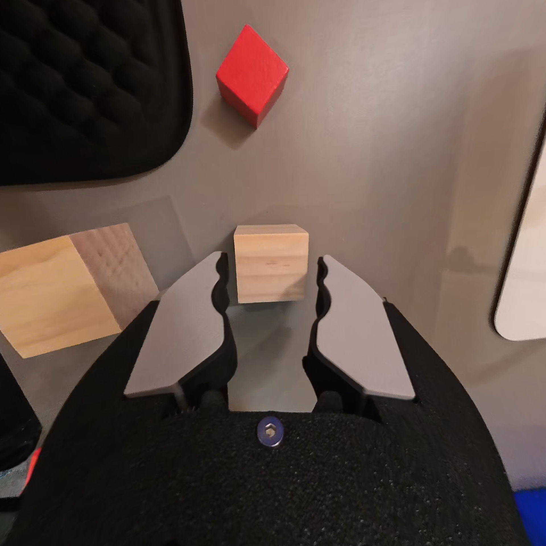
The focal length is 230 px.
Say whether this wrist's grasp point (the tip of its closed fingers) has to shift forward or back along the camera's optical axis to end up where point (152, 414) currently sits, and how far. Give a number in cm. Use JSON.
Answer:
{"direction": "back", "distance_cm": 8.8}

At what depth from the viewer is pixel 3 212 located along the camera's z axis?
0.137 m

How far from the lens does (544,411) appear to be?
0.239 m

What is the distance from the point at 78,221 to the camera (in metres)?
0.142

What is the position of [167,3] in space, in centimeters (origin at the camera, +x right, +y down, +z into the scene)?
(-4.8, -12.3, 10.5)

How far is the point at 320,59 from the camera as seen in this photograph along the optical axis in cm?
12.8

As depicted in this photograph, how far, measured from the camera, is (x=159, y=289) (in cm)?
16.1

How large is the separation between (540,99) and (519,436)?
0.320 metres

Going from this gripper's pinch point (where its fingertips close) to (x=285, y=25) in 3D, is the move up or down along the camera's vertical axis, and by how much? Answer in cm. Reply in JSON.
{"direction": "up", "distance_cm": 12.2}

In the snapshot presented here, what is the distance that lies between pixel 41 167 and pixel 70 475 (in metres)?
0.143

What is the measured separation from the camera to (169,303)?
3.50 inches

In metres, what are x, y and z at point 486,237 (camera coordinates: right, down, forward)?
(0.160, -0.026, 0.171)

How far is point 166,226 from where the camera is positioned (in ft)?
0.486

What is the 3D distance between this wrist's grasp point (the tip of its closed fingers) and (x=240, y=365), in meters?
0.099

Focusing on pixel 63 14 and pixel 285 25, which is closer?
pixel 63 14

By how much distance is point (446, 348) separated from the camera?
0.201 metres

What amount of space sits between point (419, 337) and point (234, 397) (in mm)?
169

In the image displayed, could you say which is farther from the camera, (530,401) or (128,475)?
(530,401)

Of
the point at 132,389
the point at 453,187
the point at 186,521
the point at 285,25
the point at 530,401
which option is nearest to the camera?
the point at 186,521

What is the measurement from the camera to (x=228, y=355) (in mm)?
72

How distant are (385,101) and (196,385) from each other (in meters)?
0.177

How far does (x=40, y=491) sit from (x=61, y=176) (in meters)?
0.142

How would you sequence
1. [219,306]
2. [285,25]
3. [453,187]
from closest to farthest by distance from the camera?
[219,306] → [285,25] → [453,187]

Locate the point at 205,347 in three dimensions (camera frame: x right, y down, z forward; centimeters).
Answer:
(-2.1, 2.4, 7.2)

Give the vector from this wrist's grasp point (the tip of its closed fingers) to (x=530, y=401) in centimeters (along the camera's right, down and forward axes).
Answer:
(26.1, 13.9, 8.8)

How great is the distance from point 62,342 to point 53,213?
0.266ft
